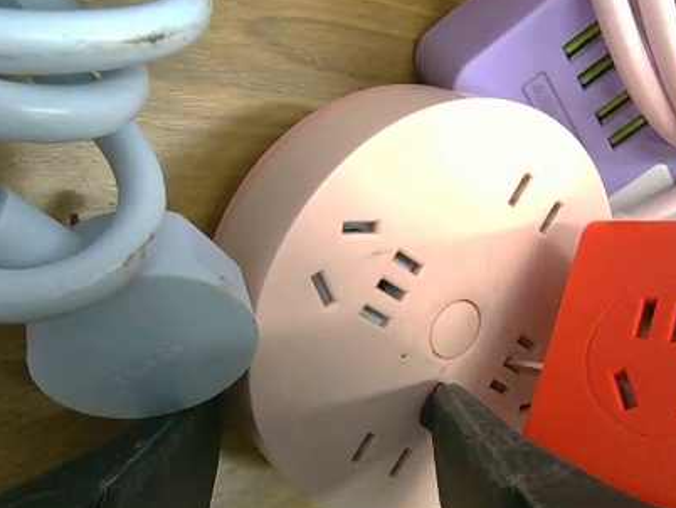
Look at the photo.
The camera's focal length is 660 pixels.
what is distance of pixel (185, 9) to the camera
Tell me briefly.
Looks like 90 millimeters.
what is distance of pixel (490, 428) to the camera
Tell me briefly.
Looks like 109 millimeters.
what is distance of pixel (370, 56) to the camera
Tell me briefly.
Looks like 182 millimeters.
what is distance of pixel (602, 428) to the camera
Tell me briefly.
Looks like 121 millimeters.
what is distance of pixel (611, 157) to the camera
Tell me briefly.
Looks like 184 millimeters.
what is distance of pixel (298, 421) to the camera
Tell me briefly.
Looks like 129 millimeters.
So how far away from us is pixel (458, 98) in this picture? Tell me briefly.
I'd estimate 135 millimeters.
